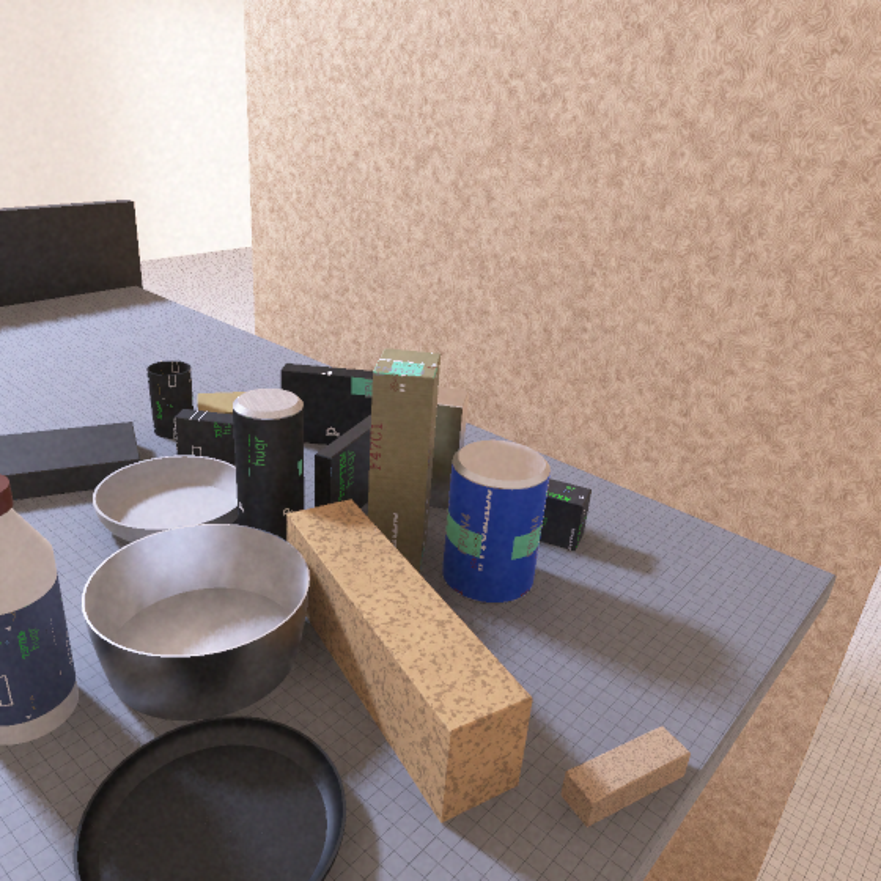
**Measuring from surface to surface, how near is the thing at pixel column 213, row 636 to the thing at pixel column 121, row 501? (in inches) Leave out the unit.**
2.0

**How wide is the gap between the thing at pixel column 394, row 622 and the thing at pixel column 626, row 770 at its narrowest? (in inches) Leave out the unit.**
1.0

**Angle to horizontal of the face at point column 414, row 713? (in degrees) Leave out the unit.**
90

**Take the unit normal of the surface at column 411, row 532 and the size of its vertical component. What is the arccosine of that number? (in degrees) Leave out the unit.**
90

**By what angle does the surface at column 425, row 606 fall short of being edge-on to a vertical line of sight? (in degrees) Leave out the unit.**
90

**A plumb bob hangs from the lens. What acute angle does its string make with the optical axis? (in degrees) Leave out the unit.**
64

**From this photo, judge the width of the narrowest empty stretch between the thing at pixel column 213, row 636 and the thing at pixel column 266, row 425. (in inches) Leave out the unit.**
1.4

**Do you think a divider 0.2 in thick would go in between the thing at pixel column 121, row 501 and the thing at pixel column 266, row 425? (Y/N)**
Y

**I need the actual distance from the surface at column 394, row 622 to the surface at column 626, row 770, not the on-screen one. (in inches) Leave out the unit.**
6.2

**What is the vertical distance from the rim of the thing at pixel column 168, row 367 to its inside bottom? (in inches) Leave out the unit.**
2.6

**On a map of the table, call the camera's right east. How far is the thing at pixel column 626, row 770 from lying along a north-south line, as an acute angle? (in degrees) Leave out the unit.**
58

